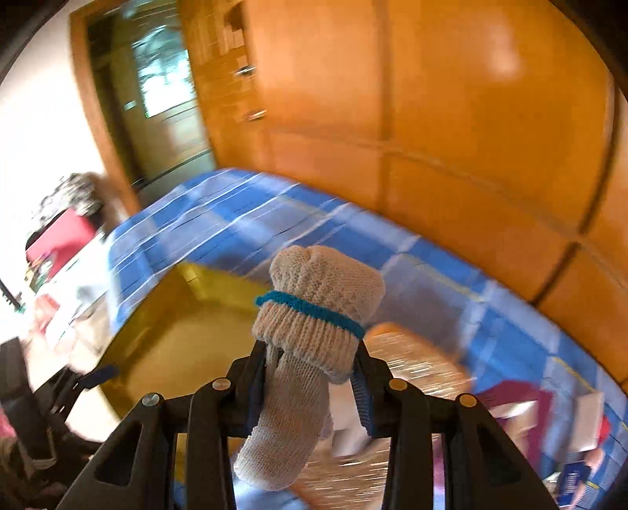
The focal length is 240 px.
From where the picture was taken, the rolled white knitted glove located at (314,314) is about 4.0in away.
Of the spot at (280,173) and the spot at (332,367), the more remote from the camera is the spot at (280,173).
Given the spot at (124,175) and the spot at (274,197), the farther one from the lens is the spot at (124,175).
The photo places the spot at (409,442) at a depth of 2.1in.
